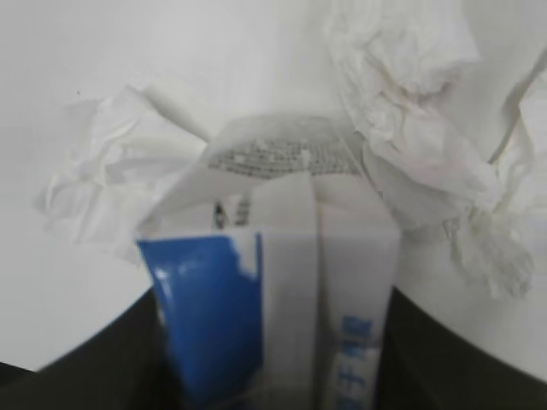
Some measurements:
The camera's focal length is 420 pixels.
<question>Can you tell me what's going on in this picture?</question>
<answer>A dark gripper is around a white and blue package above a pale surface scattered with crumpled white tissues or paper.</answer>
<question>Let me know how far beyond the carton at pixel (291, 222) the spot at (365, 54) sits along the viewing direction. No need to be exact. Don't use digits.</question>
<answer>seven centimetres</answer>
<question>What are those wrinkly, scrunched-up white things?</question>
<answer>crumpled tissues or paper</answer>
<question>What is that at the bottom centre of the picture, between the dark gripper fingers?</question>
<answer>It is a white and blue package with printed writing on it.</answer>
